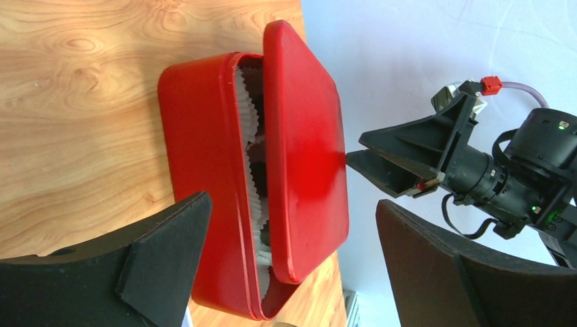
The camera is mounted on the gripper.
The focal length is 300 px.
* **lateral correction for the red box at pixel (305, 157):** Right by 0.9 cm.
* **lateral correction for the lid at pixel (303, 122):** Right by 0.7 cm.
